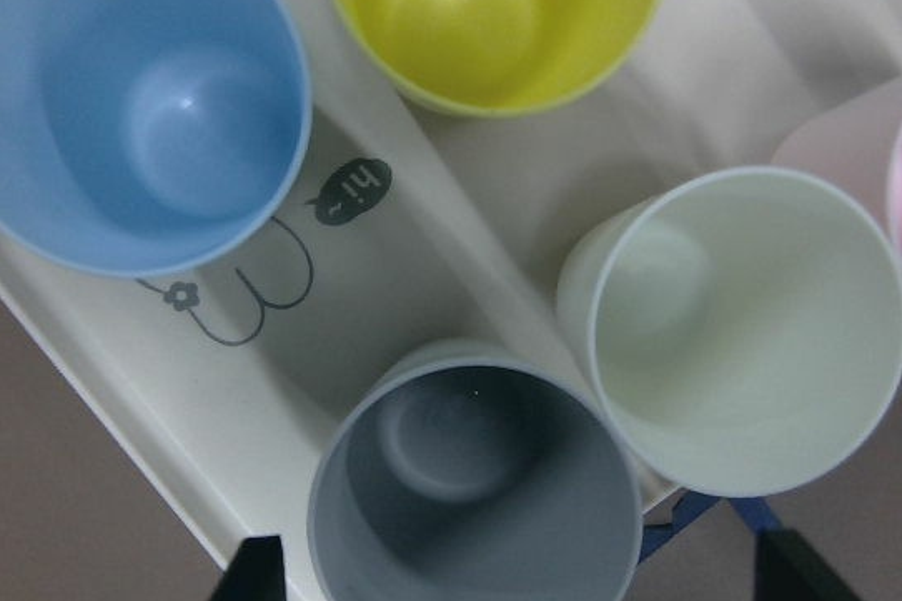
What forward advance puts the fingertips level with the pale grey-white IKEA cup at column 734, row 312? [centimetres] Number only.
9.7
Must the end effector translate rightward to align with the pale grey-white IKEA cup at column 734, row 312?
Yes
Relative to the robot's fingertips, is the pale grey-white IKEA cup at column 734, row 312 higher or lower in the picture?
Higher
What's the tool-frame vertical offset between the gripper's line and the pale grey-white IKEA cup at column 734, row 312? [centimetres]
3.4 up
